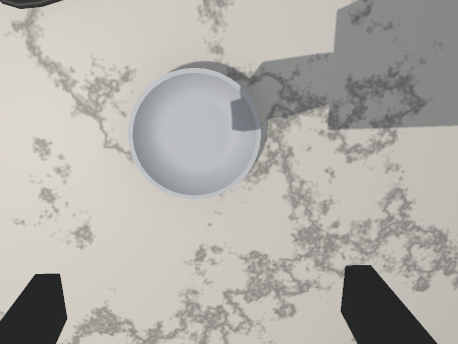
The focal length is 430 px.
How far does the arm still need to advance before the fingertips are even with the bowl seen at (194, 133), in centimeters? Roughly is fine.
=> 17 cm
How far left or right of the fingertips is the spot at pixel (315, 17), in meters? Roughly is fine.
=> 0.07 m to the right
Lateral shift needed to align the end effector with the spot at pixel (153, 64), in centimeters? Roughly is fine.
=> 3 cm to the left
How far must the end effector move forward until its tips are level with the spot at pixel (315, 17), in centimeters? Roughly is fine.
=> 18 cm
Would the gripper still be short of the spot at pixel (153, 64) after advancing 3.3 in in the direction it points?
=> yes
